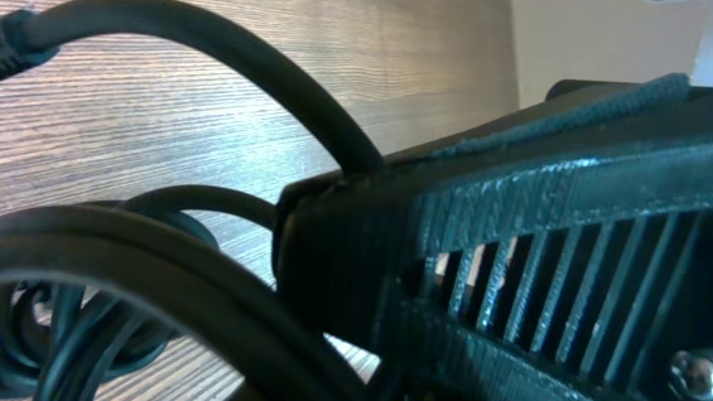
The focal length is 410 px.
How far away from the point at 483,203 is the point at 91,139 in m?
0.242

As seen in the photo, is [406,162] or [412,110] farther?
[412,110]

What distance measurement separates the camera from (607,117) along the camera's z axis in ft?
0.211

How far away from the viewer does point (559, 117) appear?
0.211 feet

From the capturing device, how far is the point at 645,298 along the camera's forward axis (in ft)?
0.197

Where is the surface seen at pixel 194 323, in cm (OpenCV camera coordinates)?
(-2.2, 1.6, 5.5)

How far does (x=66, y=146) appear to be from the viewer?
0.219 meters

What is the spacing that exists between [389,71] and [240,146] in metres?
0.222

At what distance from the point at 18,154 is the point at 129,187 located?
5.5 centimetres

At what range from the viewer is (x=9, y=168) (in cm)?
20.1

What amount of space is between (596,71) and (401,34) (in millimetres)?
453

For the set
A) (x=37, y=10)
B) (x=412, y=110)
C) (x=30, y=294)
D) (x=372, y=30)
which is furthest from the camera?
(x=412, y=110)

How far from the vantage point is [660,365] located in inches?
2.42

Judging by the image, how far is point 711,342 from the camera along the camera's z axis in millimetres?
58

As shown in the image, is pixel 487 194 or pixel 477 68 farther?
pixel 477 68

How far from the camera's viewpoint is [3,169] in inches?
7.84

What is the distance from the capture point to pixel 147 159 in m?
0.252

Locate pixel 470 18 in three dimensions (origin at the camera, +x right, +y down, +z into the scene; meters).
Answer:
(0.176, -0.282, 0.626)

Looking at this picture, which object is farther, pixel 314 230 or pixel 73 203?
pixel 73 203

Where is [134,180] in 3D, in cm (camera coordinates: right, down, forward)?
(-13.3, -1.2, 24.7)

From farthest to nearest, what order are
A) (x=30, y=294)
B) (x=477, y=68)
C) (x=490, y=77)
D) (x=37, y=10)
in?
(x=490, y=77), (x=477, y=68), (x=37, y=10), (x=30, y=294)
